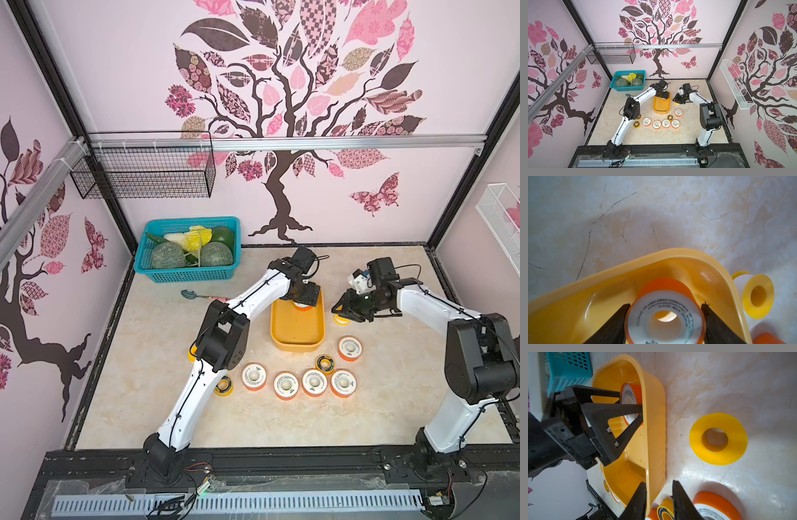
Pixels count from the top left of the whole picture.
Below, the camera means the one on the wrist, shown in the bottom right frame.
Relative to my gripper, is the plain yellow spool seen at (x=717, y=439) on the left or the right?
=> right
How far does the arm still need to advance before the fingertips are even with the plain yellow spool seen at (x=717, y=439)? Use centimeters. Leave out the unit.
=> 5.0
